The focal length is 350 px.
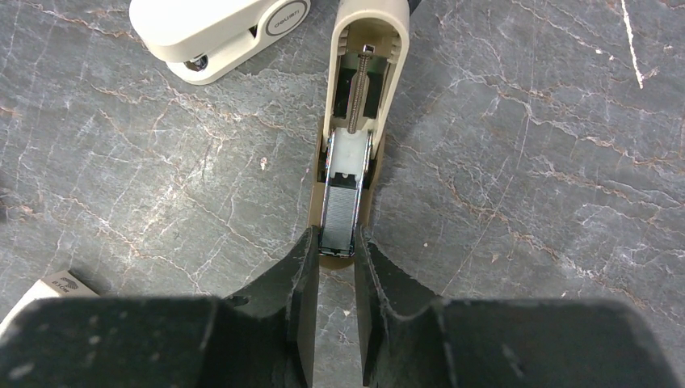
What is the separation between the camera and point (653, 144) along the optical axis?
0.170 m

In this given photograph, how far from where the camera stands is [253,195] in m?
0.161

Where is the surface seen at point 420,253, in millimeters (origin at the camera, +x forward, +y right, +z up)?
(165, 38, -28)

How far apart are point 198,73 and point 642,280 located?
0.233 meters

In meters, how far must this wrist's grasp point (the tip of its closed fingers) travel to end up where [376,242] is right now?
0.024

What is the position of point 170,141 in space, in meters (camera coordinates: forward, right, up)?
(0.159, -0.078, 0.025)

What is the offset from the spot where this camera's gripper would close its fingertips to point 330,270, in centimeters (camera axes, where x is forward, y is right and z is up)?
(1.4, -0.3, -1.8)

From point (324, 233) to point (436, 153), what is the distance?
0.066m

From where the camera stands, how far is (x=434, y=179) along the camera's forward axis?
165 mm

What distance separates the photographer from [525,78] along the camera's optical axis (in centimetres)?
16.6

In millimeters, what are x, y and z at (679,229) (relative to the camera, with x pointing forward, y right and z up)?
(171, 168, -17)

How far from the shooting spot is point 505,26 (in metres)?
0.165

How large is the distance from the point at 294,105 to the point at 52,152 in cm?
11.1

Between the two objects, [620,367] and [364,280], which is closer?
[620,367]

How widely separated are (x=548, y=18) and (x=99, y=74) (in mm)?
211

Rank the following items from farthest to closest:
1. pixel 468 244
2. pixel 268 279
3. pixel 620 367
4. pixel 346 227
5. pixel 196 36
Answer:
1. pixel 468 244
2. pixel 346 227
3. pixel 196 36
4. pixel 268 279
5. pixel 620 367

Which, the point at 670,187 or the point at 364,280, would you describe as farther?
the point at 670,187

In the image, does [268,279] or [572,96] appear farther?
[572,96]

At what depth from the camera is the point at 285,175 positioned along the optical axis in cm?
16.2

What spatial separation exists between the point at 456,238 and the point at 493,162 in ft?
0.132

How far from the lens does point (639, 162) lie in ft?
0.556

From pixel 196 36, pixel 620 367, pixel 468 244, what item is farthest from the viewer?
pixel 468 244

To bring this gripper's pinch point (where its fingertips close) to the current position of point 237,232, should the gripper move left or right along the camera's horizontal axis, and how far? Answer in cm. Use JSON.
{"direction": "left", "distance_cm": 4.6}

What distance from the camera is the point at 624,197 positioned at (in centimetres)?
17.0

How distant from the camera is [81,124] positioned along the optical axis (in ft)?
0.515

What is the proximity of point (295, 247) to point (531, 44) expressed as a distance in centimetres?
14.7

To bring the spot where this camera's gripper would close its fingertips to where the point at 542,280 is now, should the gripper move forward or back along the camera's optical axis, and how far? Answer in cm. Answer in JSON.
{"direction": "forward", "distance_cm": 1.9}
